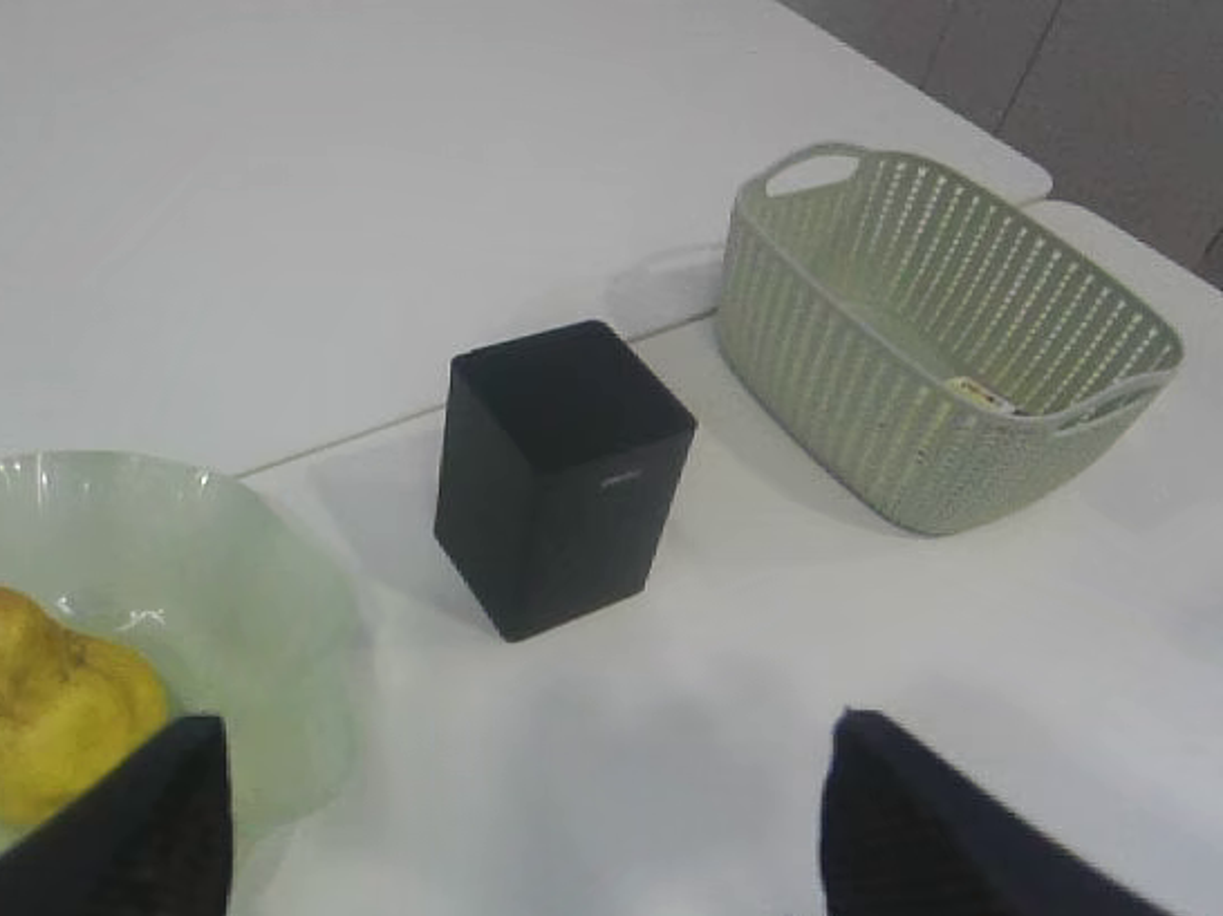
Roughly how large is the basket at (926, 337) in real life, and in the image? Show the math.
Physical size ≈ 22.0 cm
Edges: (753, 179), (1079, 470)
Apparent size = √((1079 − 753)² + (470 − 179)²) = 437 px
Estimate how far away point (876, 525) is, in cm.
55.2
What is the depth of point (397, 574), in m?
0.49
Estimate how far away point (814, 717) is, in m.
0.47
